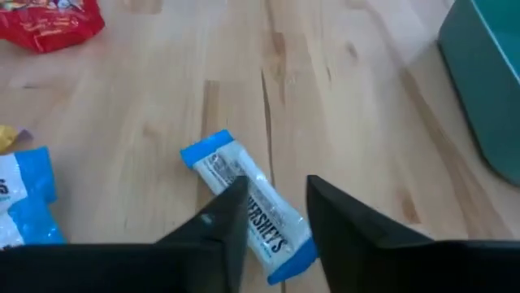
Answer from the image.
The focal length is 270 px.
For the tool to point directly at the blue-and-white wrapper at (266, 208), does it move up or down in the camera picture?
=> Needs to go down.
